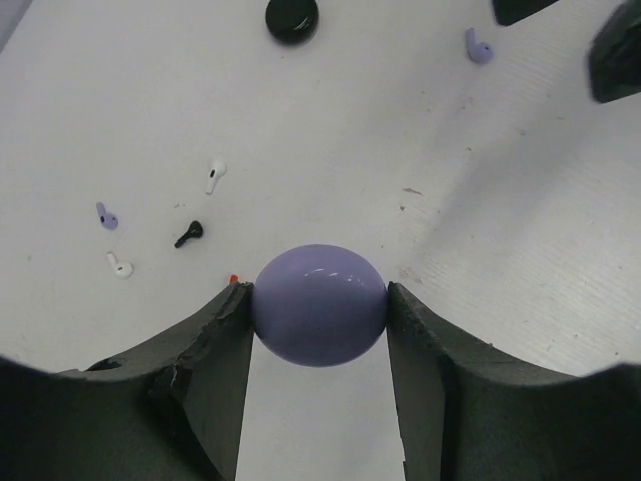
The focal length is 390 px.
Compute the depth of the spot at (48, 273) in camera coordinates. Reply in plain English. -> Somewhere near 39.5 centimeters.
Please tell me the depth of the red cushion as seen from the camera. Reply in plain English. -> I can't answer that: there isn't a red cushion in the photo.
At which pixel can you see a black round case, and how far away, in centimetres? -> (291, 18), 34.4 centimeters
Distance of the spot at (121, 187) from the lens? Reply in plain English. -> The spot at (121, 187) sits about 38.6 centimeters away.
